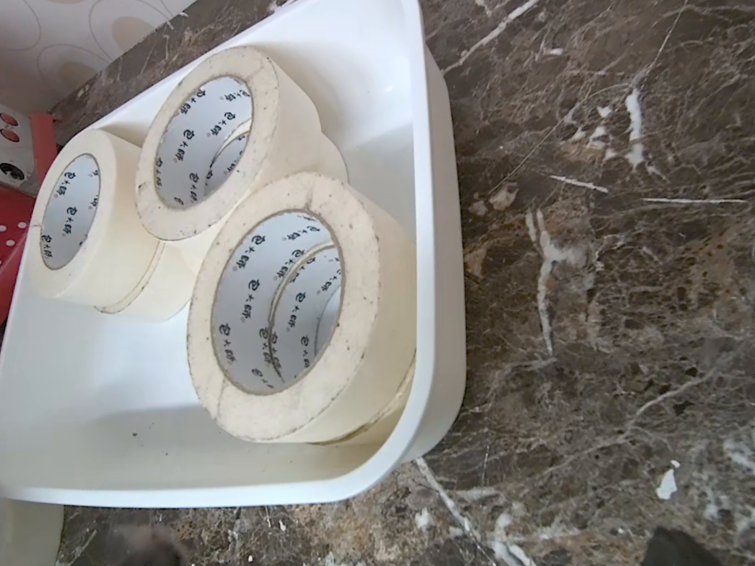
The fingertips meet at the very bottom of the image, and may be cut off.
In the wrist camera view, aligning the jaws with the tape seen at (249, 142) takes a move of 9 cm left and 4 cm up.
The lateral move that lines the hand up with the roll seen at (301, 325) is 7 cm left.
The forward offset of the roll seen at (301, 325) from the gripper's fingertips along the gripper's axis is 18 cm.
The remaining forward travel before the fingers are even with the tape seen at (249, 142) is 20 cm.
